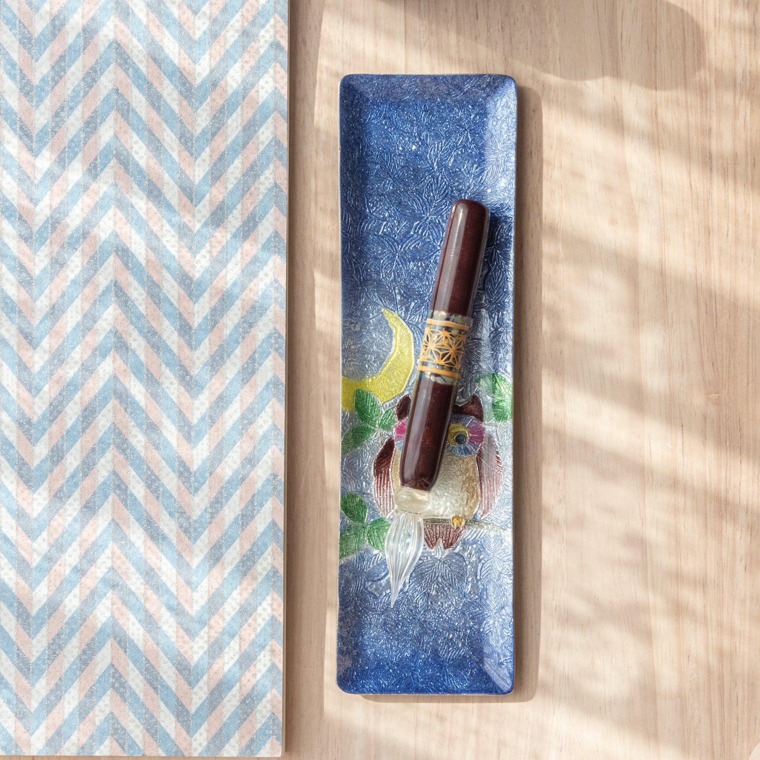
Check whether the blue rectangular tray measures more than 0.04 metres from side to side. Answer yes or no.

Yes

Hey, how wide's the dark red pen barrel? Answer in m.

0.015

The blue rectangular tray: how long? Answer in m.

0.227

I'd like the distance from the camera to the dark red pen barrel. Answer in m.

0.340

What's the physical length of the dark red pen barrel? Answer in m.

0.104

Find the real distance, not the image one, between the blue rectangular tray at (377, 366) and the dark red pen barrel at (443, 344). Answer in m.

0.029

